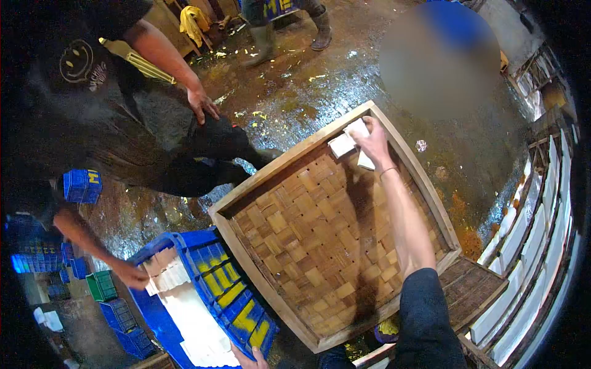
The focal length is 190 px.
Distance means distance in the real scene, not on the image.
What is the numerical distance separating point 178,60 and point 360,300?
0.864 m

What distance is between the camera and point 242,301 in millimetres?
487

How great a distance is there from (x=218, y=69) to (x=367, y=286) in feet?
5.717

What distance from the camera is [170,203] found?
120.0cm

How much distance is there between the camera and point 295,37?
4.005 feet

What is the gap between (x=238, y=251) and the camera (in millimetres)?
512

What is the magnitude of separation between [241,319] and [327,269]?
29.2cm

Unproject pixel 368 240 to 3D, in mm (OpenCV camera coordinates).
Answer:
(214, 158, 507)

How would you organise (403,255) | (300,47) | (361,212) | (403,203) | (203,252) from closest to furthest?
(403,255)
(403,203)
(203,252)
(361,212)
(300,47)

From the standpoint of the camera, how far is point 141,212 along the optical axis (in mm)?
1215

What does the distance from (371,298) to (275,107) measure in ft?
3.877

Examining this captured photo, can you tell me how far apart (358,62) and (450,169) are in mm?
1045

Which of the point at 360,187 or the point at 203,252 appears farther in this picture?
the point at 360,187

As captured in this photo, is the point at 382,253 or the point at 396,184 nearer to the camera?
the point at 396,184

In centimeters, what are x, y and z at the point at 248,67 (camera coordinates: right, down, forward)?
(-35.8, -92.5, 124.0)

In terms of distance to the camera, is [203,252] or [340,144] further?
[340,144]

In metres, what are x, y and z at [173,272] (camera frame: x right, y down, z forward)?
(-0.360, 0.256, 0.439)

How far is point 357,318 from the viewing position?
48.3 cm

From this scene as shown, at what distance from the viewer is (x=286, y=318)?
47.0cm

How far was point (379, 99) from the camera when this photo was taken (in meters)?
1.113

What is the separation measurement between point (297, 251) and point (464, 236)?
1309mm

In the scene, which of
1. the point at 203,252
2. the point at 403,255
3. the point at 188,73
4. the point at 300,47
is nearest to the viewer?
the point at 403,255

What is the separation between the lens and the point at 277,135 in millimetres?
1172
